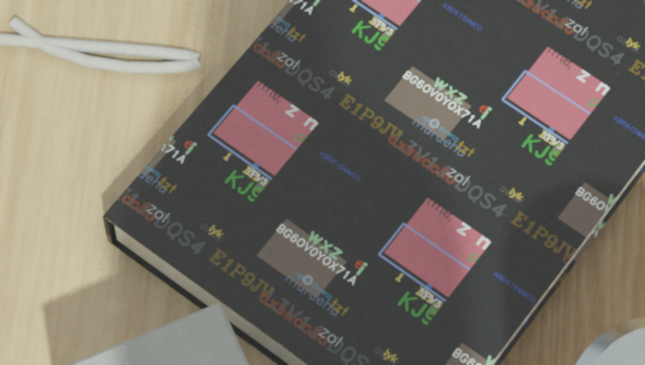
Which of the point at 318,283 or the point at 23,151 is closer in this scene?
the point at 318,283

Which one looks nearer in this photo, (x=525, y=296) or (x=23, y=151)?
(x=525, y=296)

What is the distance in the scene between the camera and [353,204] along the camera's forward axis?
62.5 cm

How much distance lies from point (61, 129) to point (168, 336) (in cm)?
11.7

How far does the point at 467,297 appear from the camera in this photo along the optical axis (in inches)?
24.15

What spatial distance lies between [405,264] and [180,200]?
73mm

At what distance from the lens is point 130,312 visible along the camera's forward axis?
0.632 metres

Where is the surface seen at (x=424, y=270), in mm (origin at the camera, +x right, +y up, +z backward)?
(31, -27, -617)

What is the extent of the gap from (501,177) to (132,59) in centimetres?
13.2

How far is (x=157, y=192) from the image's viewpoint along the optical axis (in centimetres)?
62.5

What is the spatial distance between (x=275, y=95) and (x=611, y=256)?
0.121 m

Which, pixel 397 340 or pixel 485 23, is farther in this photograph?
pixel 485 23

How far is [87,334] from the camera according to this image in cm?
62.9

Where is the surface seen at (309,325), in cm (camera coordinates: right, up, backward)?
(-0.4, -4.4, -60.9)

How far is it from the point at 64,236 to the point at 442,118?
127 mm

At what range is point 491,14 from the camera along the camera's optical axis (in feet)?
2.143

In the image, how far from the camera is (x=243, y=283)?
614 mm

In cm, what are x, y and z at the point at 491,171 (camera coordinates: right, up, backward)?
(5.4, 0.3, -63.1)

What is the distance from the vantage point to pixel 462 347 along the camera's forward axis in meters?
0.607

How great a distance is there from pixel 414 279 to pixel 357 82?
0.229 feet

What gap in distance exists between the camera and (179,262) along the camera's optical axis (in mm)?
616
